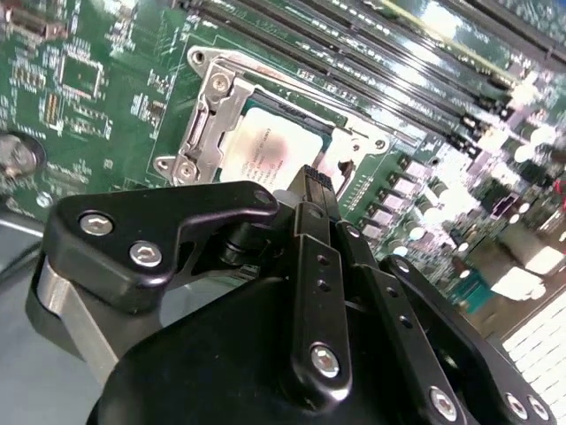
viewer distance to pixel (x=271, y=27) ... 14.4 centimeters
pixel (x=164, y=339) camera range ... 6.1 centimeters
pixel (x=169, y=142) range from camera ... 17.2 centimeters
